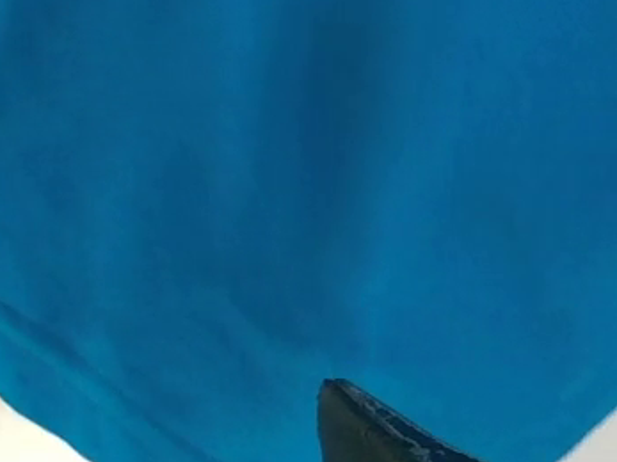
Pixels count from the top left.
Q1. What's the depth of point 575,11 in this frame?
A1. 156 millimeters.

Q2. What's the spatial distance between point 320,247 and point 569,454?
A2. 83 millimeters.

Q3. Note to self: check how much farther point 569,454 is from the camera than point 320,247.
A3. 28 millimeters.

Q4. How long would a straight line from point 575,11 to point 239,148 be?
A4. 66 millimeters.

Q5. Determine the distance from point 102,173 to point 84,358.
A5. 47 millimeters.

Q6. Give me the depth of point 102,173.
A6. 158 millimeters.

